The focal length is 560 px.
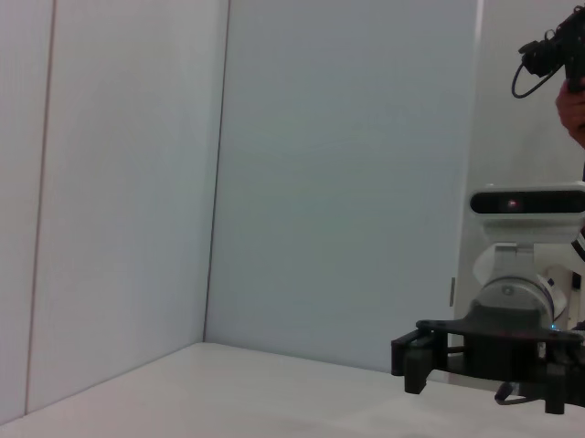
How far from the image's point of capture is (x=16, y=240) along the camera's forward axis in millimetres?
546

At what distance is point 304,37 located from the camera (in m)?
0.913

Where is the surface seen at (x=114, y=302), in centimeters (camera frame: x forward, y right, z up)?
(70.9, -21.7, -10.3)

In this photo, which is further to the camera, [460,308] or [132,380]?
[460,308]

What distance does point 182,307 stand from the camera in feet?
2.915

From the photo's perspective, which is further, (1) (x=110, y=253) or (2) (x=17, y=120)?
(1) (x=110, y=253)

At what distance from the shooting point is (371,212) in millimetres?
880

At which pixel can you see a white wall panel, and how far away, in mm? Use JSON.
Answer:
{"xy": [338, 182], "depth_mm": 897}

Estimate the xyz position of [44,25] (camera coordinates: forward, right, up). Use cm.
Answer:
(54.8, -23.6, 19.2)

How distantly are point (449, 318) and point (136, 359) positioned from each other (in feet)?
1.509

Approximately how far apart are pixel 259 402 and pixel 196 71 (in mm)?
501

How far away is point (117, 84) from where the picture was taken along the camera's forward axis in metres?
0.673

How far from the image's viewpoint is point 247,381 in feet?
2.482

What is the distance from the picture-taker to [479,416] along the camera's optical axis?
2.291ft

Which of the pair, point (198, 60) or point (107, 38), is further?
point (198, 60)

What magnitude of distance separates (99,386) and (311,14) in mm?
643

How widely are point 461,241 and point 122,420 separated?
0.546 meters

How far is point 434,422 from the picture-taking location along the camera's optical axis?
66.3 centimetres
